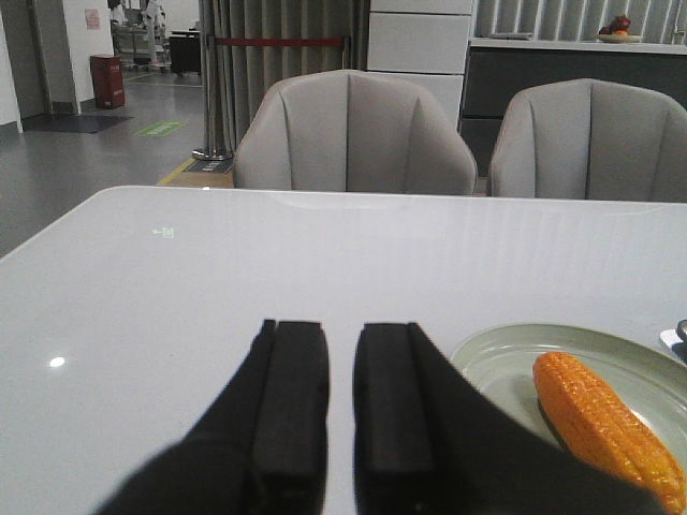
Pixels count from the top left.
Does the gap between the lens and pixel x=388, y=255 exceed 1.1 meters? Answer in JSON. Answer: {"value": false}
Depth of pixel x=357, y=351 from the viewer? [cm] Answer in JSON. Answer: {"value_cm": 11}
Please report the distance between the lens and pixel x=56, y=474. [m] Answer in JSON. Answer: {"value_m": 0.32}
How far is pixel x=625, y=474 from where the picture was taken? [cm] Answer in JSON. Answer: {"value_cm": 28}
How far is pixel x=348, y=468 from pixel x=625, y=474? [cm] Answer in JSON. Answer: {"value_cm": 16}
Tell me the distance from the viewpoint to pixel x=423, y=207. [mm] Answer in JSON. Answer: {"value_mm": 822}
